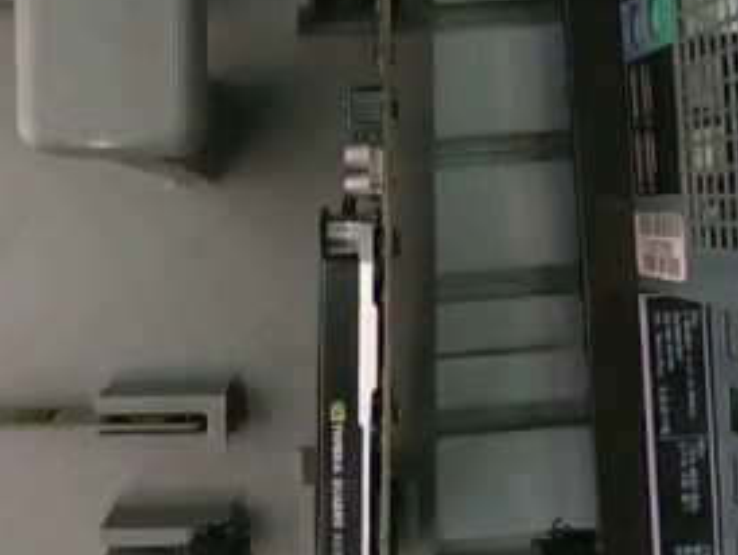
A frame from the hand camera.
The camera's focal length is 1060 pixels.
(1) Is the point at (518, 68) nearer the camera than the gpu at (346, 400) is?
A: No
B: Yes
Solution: A: No
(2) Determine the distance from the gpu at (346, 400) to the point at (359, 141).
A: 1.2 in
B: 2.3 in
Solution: B: 2.3 in
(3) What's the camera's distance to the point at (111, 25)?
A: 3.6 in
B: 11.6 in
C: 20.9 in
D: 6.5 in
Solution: D: 6.5 in
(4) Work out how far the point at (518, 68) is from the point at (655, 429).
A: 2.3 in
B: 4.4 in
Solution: B: 4.4 in
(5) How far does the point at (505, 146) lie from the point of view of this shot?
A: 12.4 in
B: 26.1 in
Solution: A: 12.4 in
